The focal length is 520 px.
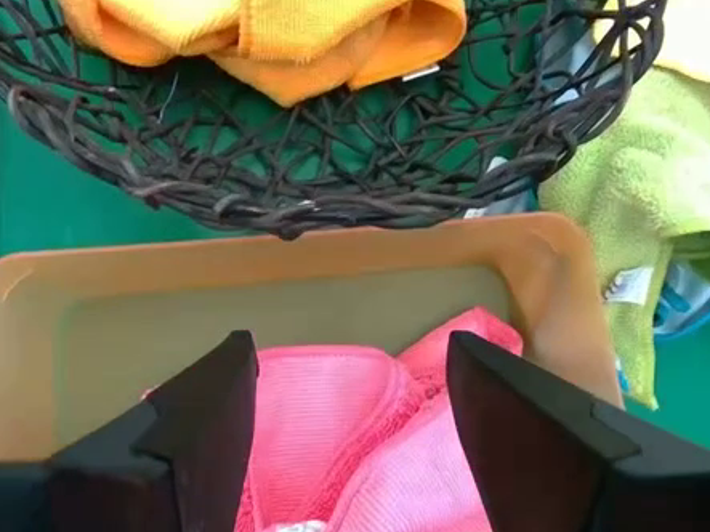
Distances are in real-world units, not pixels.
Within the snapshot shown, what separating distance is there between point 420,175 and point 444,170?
13mm

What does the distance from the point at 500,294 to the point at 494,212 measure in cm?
4.5

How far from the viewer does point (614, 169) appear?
25.8cm

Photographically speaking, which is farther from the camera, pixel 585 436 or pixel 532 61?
pixel 532 61

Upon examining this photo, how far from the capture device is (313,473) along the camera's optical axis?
0.815ft

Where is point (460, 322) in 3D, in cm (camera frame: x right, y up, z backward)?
(5.5, -3.0, -28.0)

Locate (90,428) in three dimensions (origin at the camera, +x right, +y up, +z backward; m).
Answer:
(-0.129, -0.079, -0.241)

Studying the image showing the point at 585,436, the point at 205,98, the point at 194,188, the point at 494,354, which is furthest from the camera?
the point at 205,98

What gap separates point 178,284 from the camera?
0.255 meters

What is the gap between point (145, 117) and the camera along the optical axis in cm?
26.1

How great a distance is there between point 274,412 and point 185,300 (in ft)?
0.244

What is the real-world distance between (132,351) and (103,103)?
0.125 meters

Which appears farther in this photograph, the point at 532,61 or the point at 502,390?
the point at 532,61

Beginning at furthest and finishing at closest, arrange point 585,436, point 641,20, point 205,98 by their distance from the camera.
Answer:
1. point 205,98
2. point 641,20
3. point 585,436

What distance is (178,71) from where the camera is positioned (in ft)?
0.894

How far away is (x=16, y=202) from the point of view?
0.261 meters

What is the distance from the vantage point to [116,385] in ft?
0.811

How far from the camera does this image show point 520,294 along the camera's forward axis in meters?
0.288

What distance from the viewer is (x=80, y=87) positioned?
0.234 m

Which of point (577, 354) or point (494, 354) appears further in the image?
point (577, 354)

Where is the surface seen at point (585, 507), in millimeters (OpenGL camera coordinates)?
(29, -30, -67)

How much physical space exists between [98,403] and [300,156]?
0.543ft

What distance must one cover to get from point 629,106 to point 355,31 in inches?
5.71
